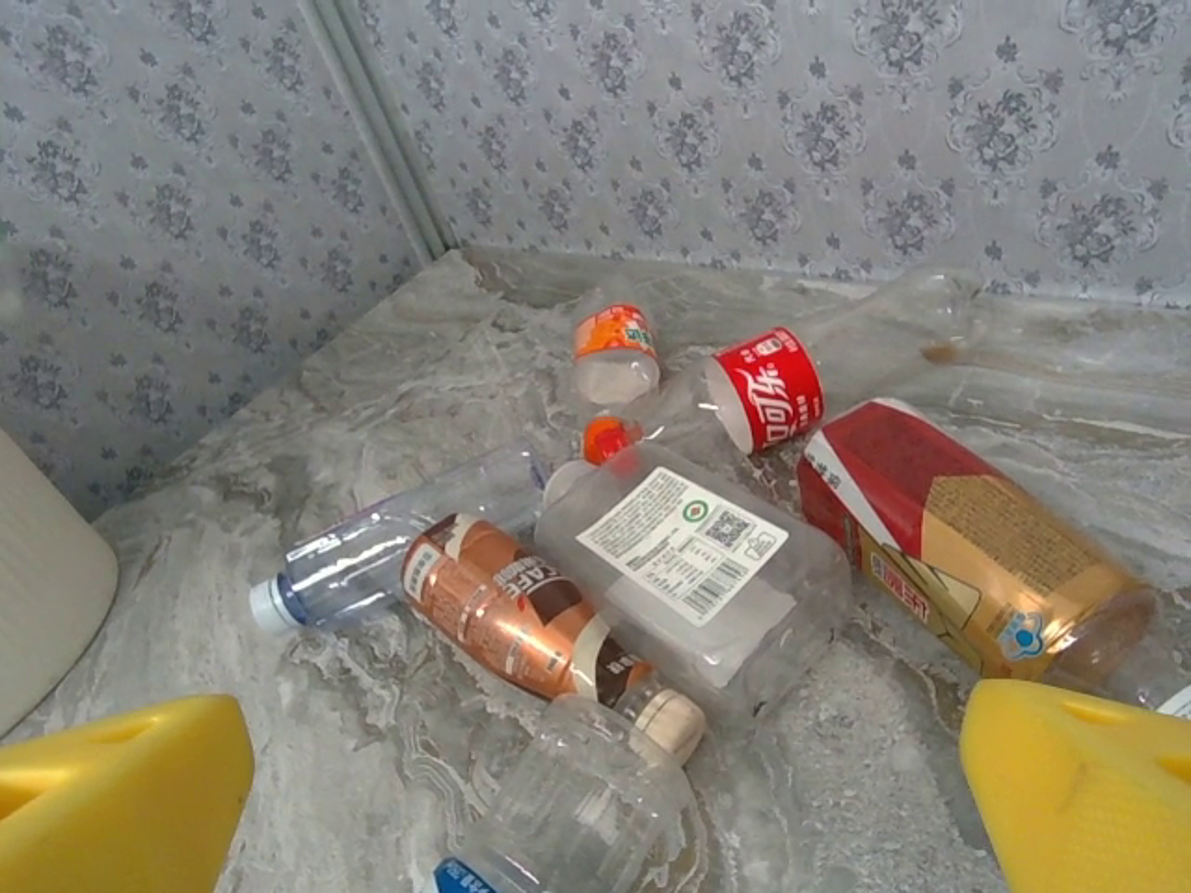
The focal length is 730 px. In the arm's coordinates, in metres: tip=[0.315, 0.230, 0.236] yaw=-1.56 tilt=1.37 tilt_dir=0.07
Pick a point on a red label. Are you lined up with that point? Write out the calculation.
Red label: pixel (771, 371)
Going straight down, the gripper lands: below the image
Gap right in the image ≈ 0.058 m
Gap up in the image ≈ 0.290 m
Image right, in the arm's axes = (cos(yaw), sin(yaw)) = (cos(-1.56), sin(-1.56)) = (0.011, -1.000)
Image up, in the arm's axes = (-sin(yaw), cos(yaw)) = (1.000, 0.011)
Move = gap right × image right + gap up × image up = 0.058 × (0.011, -1.000) + 0.290 × (1.000, 0.011) = (0.291, -0.055) m
New position = tip + move = (0.315, 0.230) + (0.291, -0.055) = (0.606, 0.175) m
Length of the move = √(0.291² + (-0.055)²) = 0.296 m
Lined up (within 0.02 m)? 0.296 ≥ 0.02, so no
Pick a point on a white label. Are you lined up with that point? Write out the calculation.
White label: pixel (680, 540)
Going straight down, the gripper lands: below the image
Gap right in the image ≈ -0.006 m
Gap up in the image ≈ 0.189 m
Image right, in the arm's axes = (cos(yaw), sin(yaw)) = (cos(-1.56), sin(-1.56)) = (0.011, -1.000)
Image up, in the arm's axes = (-sin(yaw), cos(yaw)) = (1.000, 0.011)
Move = gap right × image right + gap up × image up = -0.006 × (0.011, -1.000) + 0.189 × (1.000, 0.011) = (0.189, 0.008) m
New position = tip + move = (0.315, 0.230) + (0.189, 0.008) = (0.504, 0.238) m
Length of the move = √(0.189² + 0.008²) = 0.189 m
Lined up (within 0.02 m)? 0.189 ≥ 0.02, so no
